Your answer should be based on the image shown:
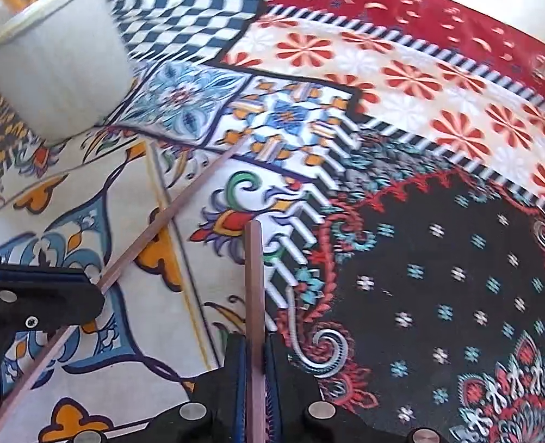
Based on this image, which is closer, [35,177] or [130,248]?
[130,248]

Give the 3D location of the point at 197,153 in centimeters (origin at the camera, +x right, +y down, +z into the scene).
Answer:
(-3.8, -3.5, 16.6)

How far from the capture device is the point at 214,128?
17.4 centimetres

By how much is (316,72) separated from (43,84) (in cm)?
15.9

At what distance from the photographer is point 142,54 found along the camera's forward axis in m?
0.217

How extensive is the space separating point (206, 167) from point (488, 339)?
15.5cm

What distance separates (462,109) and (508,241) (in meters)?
0.089

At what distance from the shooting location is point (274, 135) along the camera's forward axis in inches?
6.70

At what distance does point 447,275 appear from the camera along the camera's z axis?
13.3cm

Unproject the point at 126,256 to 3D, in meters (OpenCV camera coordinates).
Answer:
(-0.066, 0.015, 0.142)

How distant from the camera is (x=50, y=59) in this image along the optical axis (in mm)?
131

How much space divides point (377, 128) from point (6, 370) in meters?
0.233

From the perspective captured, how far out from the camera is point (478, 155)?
0.164m

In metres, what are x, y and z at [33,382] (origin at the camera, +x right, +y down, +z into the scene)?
(-0.112, 0.072, 0.114)

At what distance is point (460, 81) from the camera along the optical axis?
195mm

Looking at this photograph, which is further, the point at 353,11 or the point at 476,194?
the point at 353,11

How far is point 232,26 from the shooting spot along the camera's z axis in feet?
0.736

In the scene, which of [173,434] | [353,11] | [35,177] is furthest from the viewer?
[353,11]

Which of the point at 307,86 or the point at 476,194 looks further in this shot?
the point at 307,86

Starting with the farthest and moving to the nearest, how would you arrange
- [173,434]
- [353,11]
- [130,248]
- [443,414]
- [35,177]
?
[353,11] → [35,177] → [130,248] → [443,414] → [173,434]

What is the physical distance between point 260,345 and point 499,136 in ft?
0.611

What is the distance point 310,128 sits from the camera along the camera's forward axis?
0.172 metres

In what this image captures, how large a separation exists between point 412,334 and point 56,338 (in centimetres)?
15.7
